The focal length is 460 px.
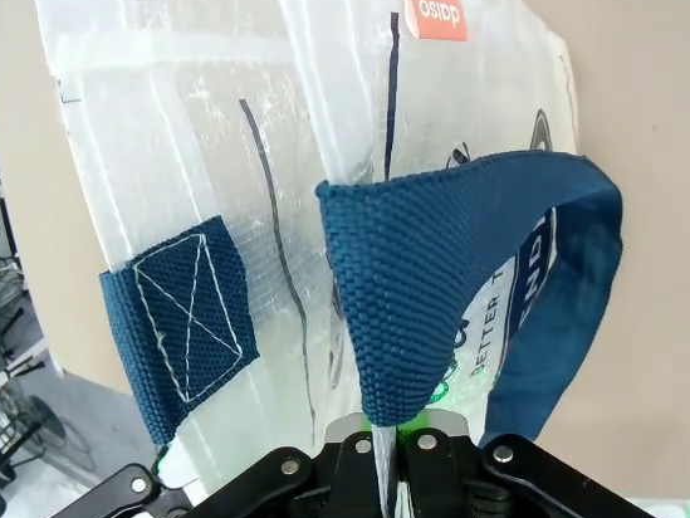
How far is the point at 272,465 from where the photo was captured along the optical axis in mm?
97

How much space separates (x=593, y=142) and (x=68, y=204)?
53.3 cm

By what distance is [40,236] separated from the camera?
0.506 meters

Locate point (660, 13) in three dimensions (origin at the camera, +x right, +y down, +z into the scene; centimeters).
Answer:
(22.5, -18.1, 23.8)

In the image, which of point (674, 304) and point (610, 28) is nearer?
point (610, 28)

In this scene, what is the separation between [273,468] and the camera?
97 millimetres

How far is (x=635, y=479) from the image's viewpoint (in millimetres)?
391

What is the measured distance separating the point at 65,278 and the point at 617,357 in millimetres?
633

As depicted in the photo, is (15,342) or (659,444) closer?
(659,444)

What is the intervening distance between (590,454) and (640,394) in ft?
0.295

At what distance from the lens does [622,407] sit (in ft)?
1.195

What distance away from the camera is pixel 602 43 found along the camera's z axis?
263 millimetres

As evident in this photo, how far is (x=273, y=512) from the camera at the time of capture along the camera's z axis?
3.51 inches

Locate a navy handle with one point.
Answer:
(451, 249)

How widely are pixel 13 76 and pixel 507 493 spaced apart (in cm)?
61.3

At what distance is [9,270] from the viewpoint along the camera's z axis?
155.8 cm

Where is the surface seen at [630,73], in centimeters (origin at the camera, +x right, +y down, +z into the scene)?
(20.3, -13.6, 26.4)

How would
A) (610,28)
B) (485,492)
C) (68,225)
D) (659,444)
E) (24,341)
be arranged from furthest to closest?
(24,341)
(68,225)
(659,444)
(610,28)
(485,492)
